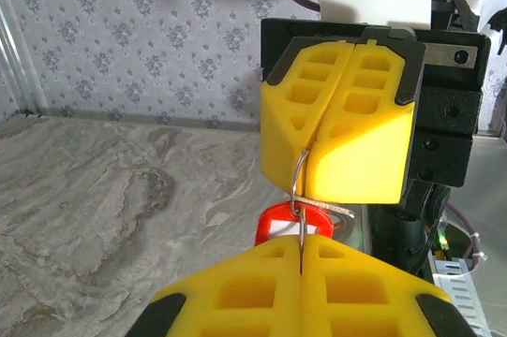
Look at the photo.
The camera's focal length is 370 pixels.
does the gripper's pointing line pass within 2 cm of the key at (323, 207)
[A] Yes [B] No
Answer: A
